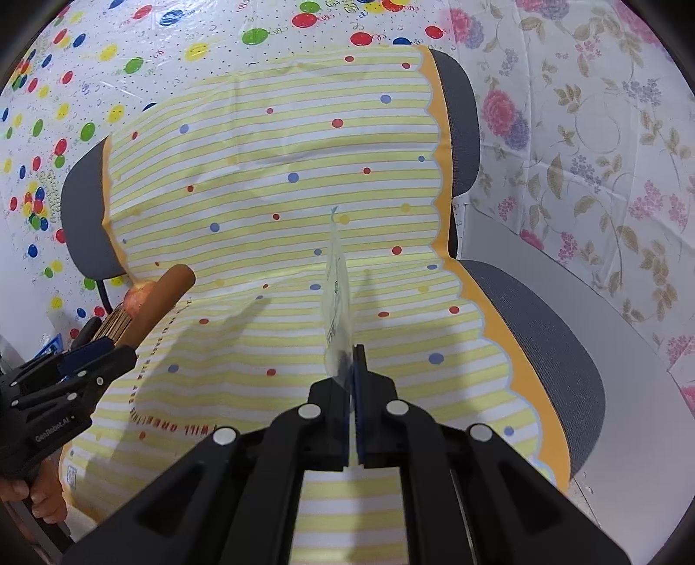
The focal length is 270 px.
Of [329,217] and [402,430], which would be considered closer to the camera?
[402,430]

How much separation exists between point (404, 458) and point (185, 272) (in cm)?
20.3

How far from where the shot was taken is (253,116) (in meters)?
0.295

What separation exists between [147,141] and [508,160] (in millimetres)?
693

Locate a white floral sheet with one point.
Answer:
[586,152]

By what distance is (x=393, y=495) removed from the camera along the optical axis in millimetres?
147

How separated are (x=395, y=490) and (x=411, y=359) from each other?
5.00 inches

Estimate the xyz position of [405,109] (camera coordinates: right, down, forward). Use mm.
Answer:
(81, -254, 300)

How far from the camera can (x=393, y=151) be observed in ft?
1.069

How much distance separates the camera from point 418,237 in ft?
1.303

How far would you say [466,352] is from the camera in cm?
23.9

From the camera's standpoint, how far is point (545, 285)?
46.5 cm

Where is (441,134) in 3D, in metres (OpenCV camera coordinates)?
(0.132, -0.224, 0.312)

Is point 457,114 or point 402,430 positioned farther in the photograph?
point 457,114

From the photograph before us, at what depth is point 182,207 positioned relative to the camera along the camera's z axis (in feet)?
1.073

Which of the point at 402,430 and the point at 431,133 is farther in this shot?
the point at 431,133

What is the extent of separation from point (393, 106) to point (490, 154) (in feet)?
1.158

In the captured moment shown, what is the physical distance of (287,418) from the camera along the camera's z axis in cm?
7.4
